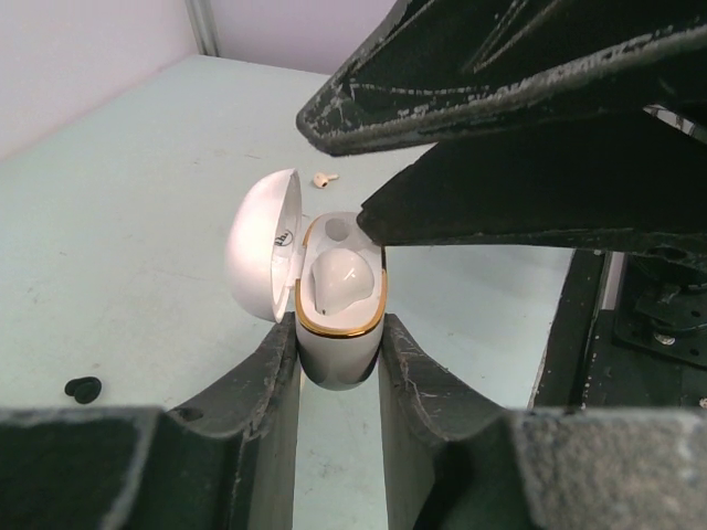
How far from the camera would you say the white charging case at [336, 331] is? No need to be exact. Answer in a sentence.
From the viewpoint of this photo, the white charging case at [336, 331] is 11 centimeters away.
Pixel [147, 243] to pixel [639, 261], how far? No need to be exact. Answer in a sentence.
The Euclidean distance from pixel [147, 243] to pixel [639, 261] measures 47 centimeters.
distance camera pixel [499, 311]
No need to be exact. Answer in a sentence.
The depth of pixel [499, 311] is 40 centimeters.
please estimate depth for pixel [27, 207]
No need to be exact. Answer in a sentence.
Pixel [27, 207] has a depth from the camera of 55 centimeters.
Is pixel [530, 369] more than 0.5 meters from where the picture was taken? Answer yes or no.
No
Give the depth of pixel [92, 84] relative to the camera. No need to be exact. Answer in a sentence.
Seen from the camera, pixel [92, 84] lies at a depth of 71 centimeters.
